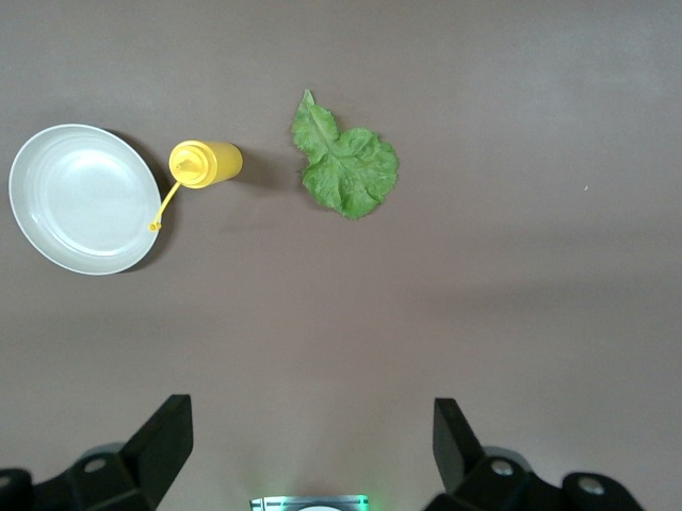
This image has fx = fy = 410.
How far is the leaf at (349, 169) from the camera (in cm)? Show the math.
Real span ≈ 14.4 cm
Edge pixels: (293, 134), (387, 193)
Span in the image = √((387 - 293)² + (193 - 134)²) = 111 px
Depth = focal length · real span / span in the image = 410 · 14.4 / 111 = 53.2 cm
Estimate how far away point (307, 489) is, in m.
0.681
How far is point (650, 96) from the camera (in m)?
0.520
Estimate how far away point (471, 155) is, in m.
0.541
